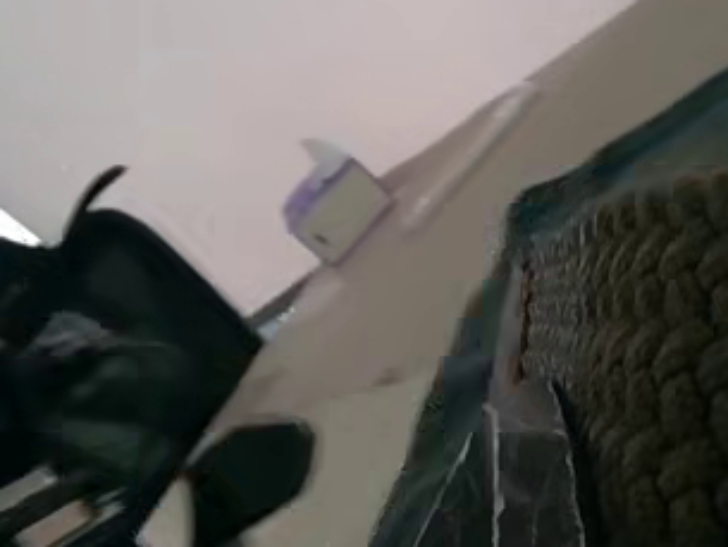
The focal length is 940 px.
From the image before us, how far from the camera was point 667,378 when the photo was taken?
0.065m

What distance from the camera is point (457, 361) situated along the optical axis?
1.736 ft

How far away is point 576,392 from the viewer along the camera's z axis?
0.250 ft

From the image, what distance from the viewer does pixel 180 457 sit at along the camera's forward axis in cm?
29.6

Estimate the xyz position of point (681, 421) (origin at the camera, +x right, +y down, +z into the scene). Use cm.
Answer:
(2.2, 1.0, 6.2)

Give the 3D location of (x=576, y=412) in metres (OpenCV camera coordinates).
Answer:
(0.017, 0.011, 0.075)

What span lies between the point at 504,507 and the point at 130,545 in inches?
8.94

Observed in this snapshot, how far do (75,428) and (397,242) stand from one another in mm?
580

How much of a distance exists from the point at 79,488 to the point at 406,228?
0.605 metres

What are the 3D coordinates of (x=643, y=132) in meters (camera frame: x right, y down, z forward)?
(0.165, -0.083, 0.544)

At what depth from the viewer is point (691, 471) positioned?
0.060 m

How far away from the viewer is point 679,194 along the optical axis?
0.240 ft

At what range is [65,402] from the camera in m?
0.294

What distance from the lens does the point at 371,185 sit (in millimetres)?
919

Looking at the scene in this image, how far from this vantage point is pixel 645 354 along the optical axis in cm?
6.8
